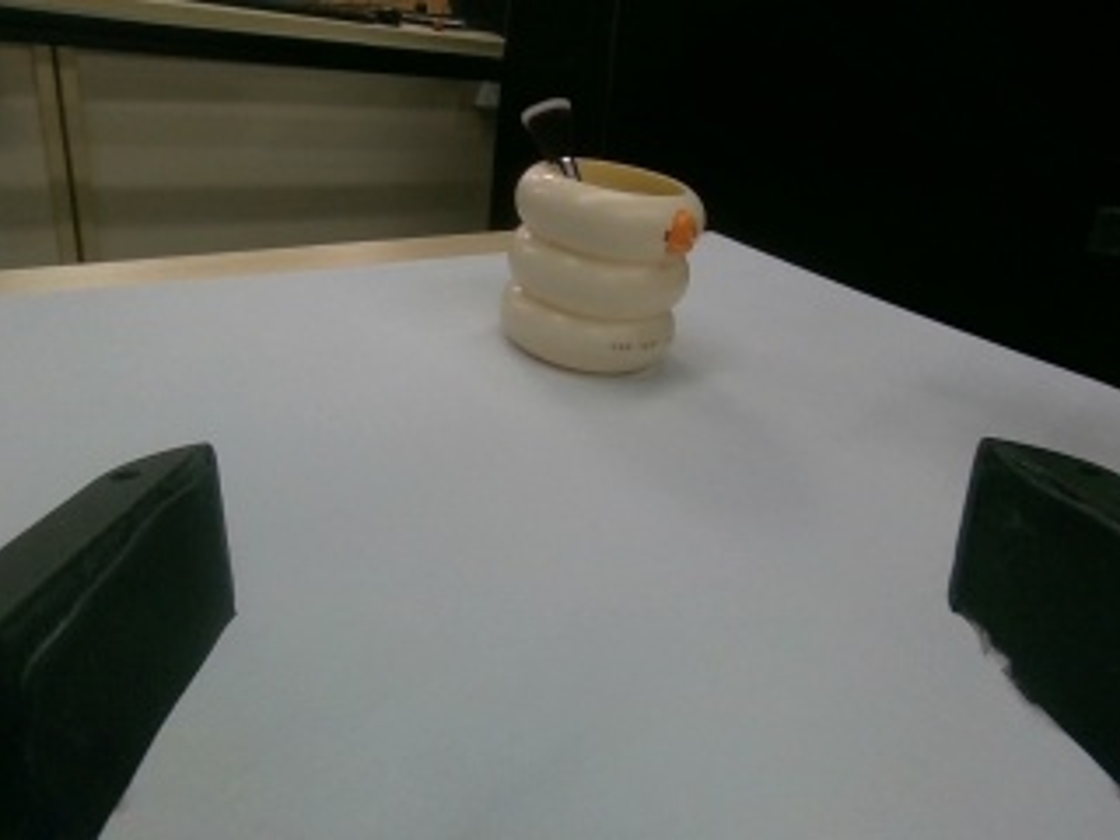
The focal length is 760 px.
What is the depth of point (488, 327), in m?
0.45
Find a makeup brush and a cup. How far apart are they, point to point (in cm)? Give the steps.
Makeup brush: pixel (547, 113), depth ≈ 39.9 cm
Cup: pixel (614, 222), depth ≈ 36.8 cm
Offset in the image plane ≈ 7.2 cm
Depth offset = 39.9 − 36.8 = 3.1 cm
Straight-line distance = √(offset in the image plane² + depth offset²) = √(7.2² + 3.1²) = 7.8 cm
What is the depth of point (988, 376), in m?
0.52
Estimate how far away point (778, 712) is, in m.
0.23
